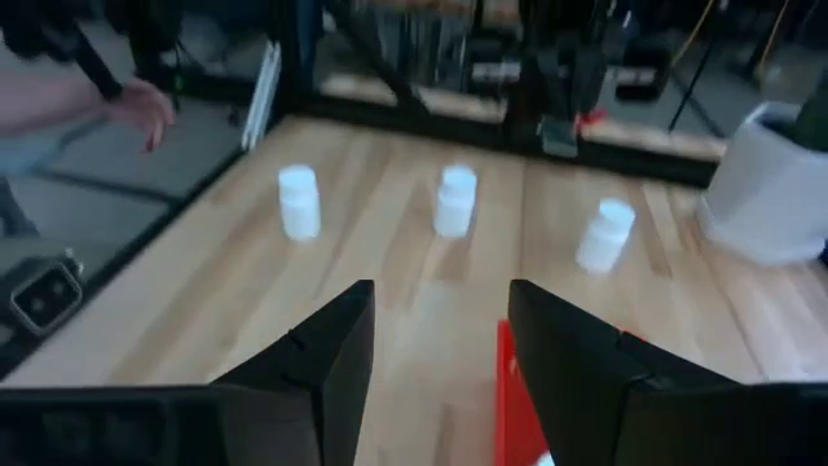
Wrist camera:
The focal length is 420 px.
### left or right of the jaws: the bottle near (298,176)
Left

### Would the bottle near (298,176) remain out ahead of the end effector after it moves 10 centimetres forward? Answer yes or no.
Yes

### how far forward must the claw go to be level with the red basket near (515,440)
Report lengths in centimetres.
13.0 centimetres

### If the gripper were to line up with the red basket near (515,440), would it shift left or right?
Right

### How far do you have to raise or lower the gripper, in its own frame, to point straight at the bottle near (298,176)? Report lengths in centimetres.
Down 4.3 centimetres

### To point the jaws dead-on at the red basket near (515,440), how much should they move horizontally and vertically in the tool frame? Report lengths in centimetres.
Right 6.2 centimetres, down 18.8 centimetres

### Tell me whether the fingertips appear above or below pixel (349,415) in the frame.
Above

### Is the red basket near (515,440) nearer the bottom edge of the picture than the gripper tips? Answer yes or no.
Yes

